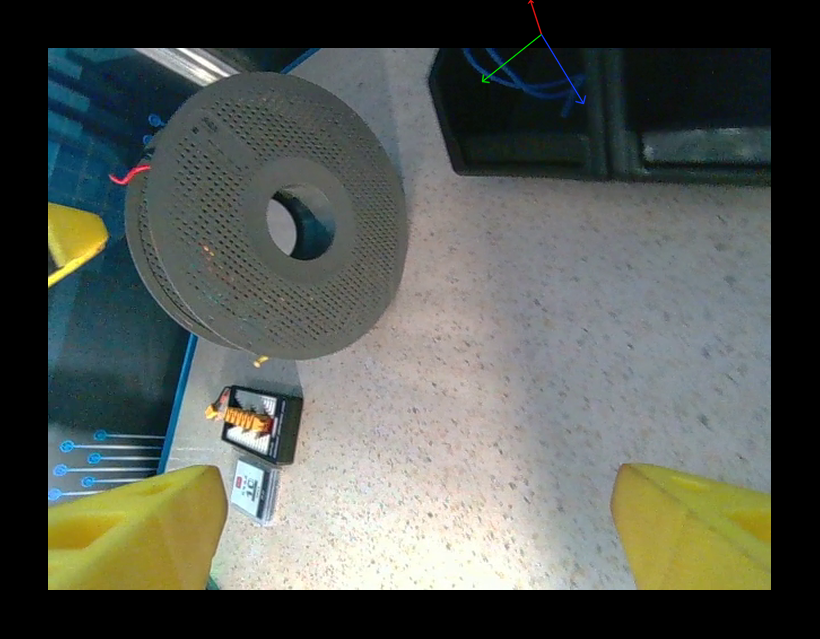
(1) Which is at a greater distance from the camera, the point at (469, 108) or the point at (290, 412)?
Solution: The point at (290, 412)
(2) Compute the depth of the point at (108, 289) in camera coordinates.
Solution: About 0.693 m
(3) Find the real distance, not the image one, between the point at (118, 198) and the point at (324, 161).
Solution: About 0.555 m
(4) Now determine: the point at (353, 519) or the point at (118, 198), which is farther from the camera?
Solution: The point at (118, 198)
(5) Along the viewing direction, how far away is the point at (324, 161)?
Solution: About 0.323 m
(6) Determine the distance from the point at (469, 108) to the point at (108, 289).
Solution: About 0.660 m
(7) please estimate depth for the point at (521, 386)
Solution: About 0.276 m
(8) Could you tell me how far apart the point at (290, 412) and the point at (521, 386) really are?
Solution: About 0.255 m
